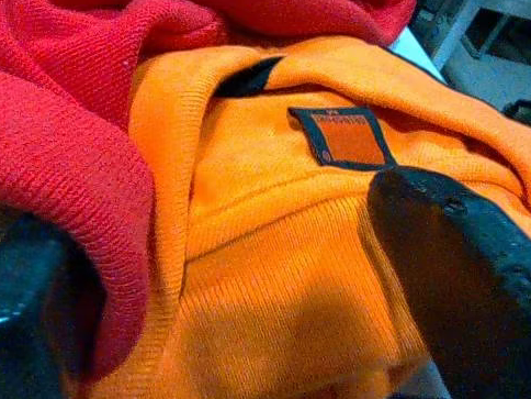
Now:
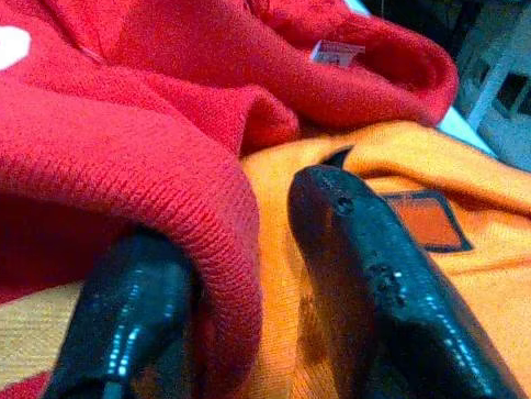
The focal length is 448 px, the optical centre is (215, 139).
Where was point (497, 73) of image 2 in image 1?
[468, 8]
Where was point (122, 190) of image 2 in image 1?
moved
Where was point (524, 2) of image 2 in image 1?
out of view
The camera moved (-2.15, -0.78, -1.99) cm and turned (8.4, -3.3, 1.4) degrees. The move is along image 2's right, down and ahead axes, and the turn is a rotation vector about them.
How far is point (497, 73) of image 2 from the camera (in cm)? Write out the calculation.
In image 1: (468, 8)
Lens distortion: small
Corrected for the turn = (468, 8) rotated by (-8.4, 3.3, -1.4) degrees = (492, 67)
Disparity in y = 67 - 73 = -6 px, too small to triangulate
Depth ~ 87.4 cm
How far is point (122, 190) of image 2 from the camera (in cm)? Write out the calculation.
In image 1: it moved, so can't triangulate
Depth ~ 6.7 cm
